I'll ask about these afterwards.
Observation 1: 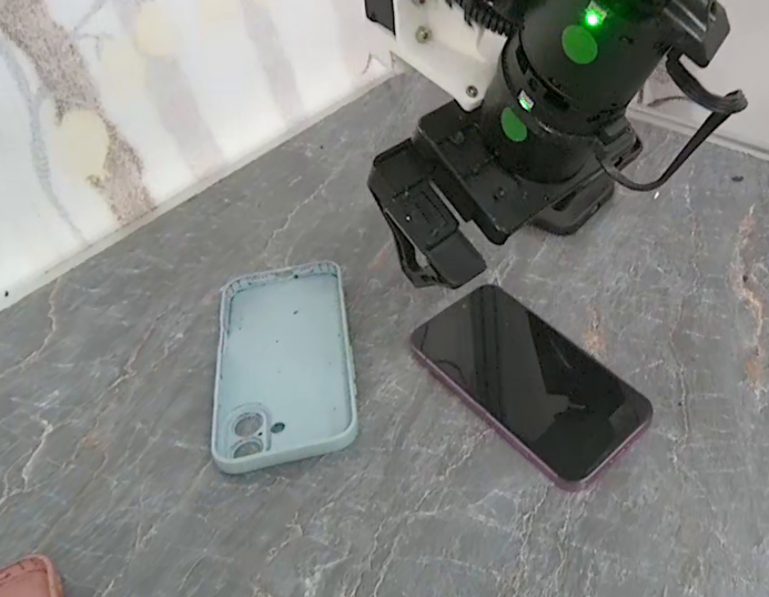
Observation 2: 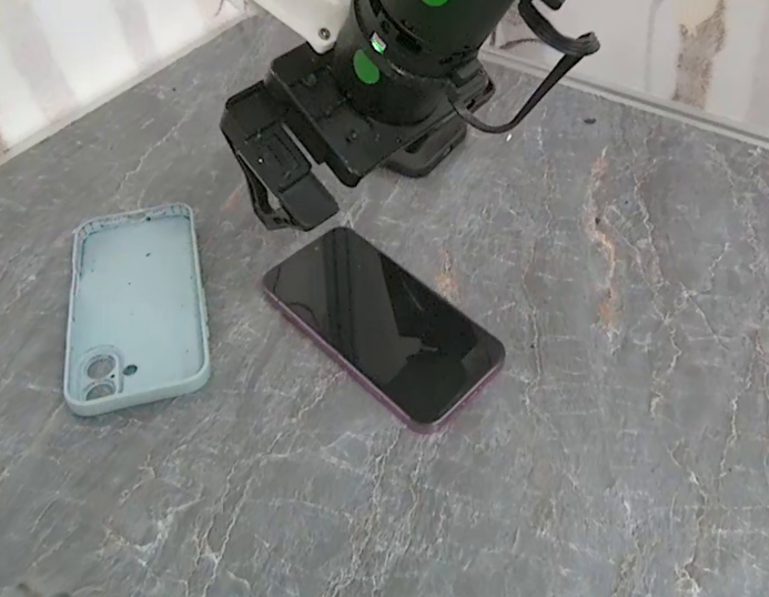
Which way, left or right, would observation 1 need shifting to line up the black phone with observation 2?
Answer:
Left.
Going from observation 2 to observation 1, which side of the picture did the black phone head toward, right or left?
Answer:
Right.
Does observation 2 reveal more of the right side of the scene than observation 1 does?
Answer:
Yes.
